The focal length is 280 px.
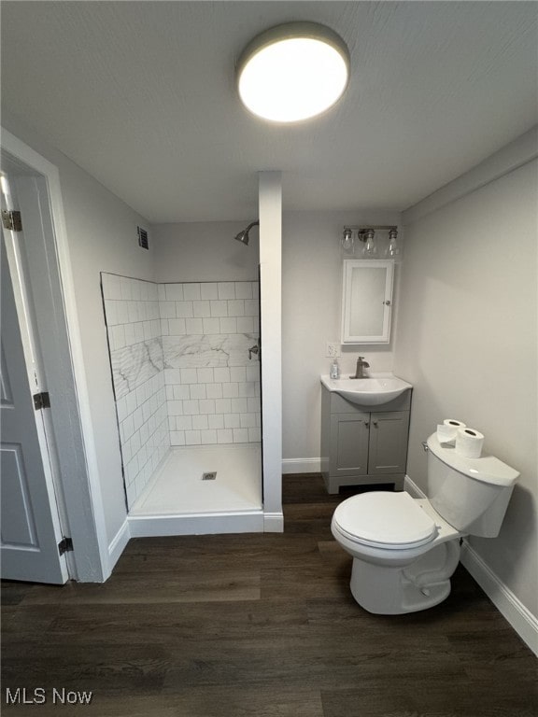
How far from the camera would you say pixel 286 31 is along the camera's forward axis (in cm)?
70

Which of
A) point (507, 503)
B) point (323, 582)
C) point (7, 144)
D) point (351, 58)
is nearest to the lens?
point (351, 58)

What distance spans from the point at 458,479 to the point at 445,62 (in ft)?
5.16

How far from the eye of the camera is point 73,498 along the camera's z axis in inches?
56.6

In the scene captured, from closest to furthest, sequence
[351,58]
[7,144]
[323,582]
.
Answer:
[351,58] < [7,144] < [323,582]

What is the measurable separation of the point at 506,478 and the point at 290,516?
1.34 meters

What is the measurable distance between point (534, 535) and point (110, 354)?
230 cm

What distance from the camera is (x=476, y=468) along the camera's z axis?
4.16 ft

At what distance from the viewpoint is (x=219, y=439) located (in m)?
2.74

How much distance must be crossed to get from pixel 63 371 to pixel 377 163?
1.89m

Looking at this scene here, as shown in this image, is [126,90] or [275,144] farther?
[275,144]

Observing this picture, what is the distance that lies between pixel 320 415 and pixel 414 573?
123 centimetres

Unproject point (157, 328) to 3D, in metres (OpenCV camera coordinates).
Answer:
(-1.00, -0.27, 2.46)

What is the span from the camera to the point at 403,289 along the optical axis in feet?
7.30

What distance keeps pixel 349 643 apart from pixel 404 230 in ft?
8.56

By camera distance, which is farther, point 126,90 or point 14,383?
point 14,383

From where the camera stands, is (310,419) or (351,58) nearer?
(351,58)

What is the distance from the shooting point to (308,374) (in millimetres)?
2406

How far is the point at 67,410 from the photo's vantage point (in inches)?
53.3

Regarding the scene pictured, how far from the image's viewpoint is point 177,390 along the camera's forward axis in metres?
2.63

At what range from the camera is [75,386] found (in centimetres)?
134

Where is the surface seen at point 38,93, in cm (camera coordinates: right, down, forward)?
(-77, -88, 92)

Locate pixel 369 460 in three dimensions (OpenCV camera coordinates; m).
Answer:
(0.79, 0.81, 2.17)
